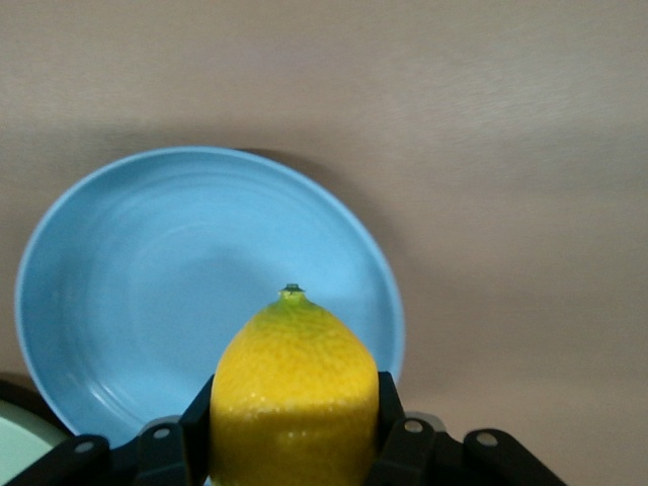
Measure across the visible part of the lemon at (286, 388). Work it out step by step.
True size ≈ 5.5 cm
Edge pixels: (212, 388), (378, 388)
Apparent size = 378 − 212 = 166 px
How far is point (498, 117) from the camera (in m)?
0.194
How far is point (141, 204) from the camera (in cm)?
19.3
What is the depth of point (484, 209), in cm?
20.6
